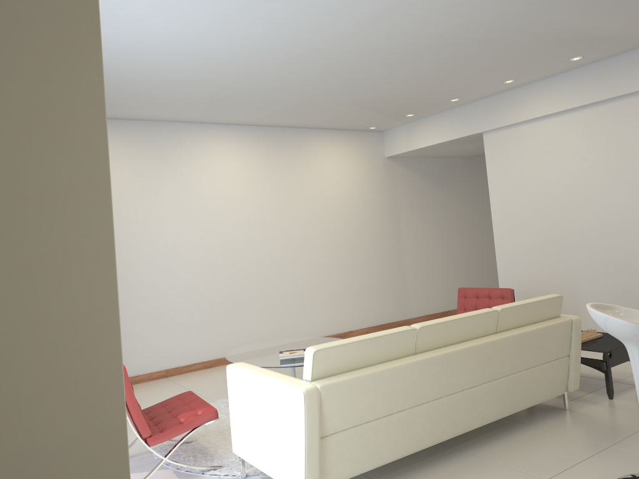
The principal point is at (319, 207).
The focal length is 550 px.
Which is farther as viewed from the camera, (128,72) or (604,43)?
(604,43)

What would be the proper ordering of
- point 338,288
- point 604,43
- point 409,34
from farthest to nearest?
point 338,288
point 604,43
point 409,34

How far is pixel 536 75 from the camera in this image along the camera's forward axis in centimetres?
646

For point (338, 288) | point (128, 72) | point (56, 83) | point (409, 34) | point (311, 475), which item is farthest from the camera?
point (338, 288)

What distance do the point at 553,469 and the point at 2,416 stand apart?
11.1 feet

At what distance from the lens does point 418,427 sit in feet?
11.1

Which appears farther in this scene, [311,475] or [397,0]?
[397,0]

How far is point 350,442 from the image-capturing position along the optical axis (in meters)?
3.09

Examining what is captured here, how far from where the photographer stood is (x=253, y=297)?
750 cm

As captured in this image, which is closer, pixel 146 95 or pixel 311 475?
pixel 311 475

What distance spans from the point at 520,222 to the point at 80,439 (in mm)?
6879

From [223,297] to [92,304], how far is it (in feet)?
21.3

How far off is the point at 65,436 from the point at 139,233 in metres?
6.12

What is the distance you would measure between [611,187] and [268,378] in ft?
15.5

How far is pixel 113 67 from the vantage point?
4.92m

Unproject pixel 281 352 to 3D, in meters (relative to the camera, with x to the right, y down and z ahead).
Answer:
(-0.37, 1.41, 5.36)

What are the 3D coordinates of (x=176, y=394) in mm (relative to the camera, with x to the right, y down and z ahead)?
(-1529, 2004, 5898)

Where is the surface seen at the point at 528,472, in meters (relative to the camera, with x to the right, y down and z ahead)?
(1.26, 1.60, 3.33)

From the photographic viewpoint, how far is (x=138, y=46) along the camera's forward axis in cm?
447

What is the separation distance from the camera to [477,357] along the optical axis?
12.0ft

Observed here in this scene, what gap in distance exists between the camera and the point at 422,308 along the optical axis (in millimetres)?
9205

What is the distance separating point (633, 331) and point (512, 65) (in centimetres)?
384

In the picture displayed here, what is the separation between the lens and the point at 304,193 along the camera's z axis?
8128 mm
